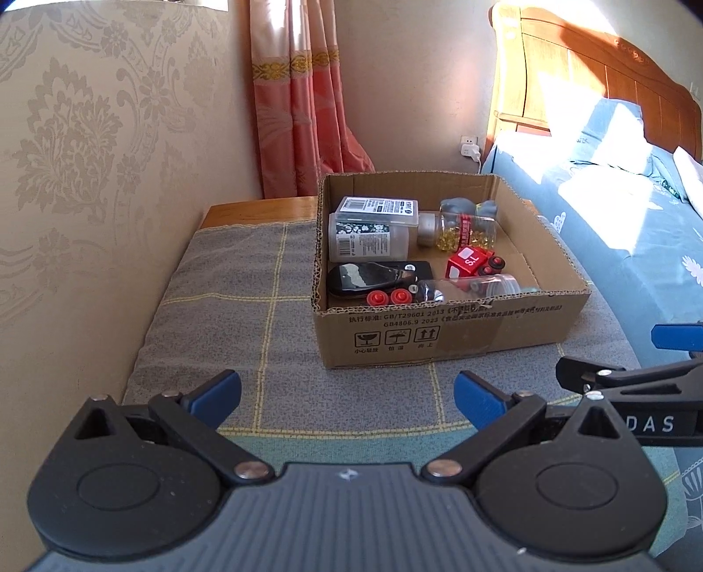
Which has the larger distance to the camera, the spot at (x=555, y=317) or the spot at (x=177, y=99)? The spot at (x=177, y=99) is deeper.
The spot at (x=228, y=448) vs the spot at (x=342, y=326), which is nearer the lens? The spot at (x=228, y=448) is in front.
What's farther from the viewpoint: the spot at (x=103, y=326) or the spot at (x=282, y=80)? Probably the spot at (x=282, y=80).
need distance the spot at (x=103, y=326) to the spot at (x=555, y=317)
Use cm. About 42.3cm, straight-line.
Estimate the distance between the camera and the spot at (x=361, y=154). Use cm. It's about 124.4cm away.
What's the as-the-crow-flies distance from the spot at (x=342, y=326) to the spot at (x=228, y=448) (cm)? Around 17.9cm, point to point.
